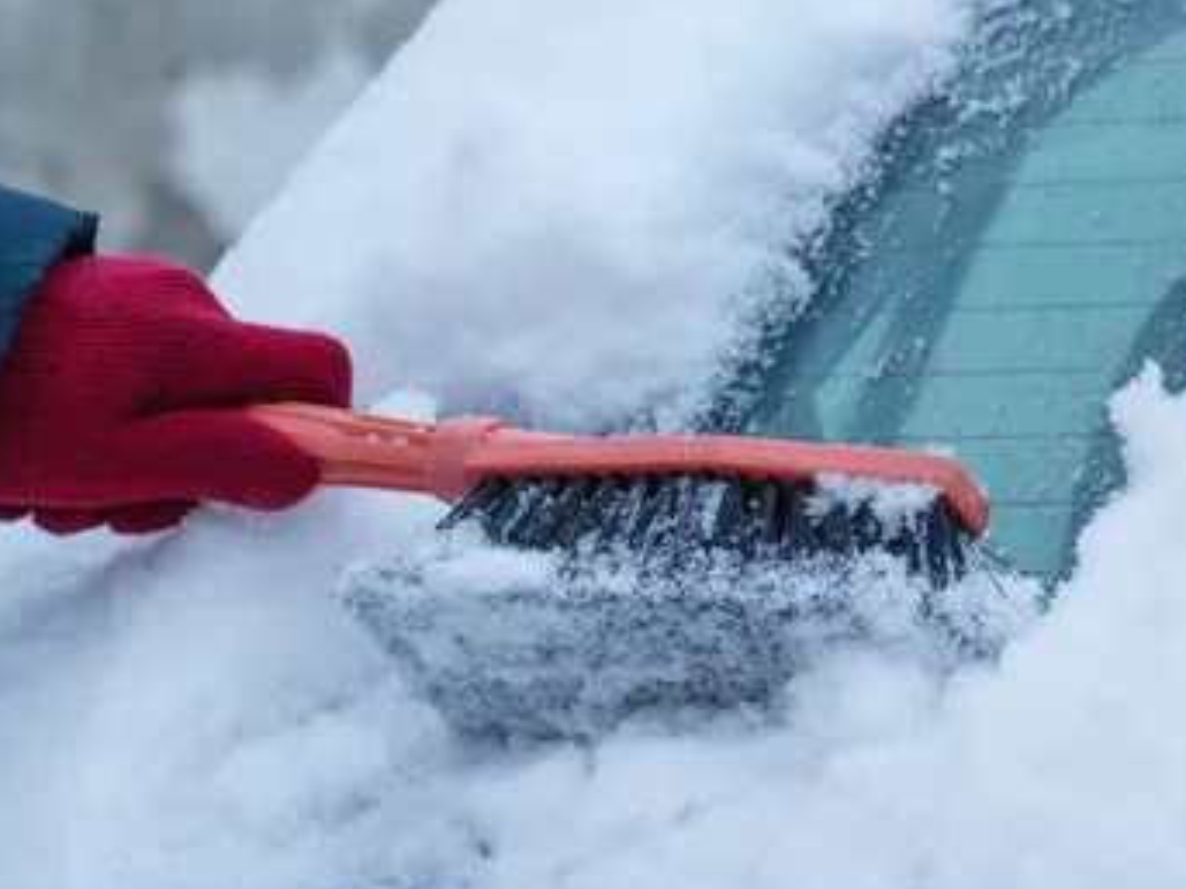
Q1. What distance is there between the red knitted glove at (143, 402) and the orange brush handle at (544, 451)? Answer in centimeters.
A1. 15.3

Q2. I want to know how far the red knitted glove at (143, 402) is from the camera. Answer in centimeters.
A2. 121.2

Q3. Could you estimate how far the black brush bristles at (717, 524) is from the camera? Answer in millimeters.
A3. 1114

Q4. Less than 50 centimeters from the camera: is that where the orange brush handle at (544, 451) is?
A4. No.

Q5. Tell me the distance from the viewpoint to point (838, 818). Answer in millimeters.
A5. 1037

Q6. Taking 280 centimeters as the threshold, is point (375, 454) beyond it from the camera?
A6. No.

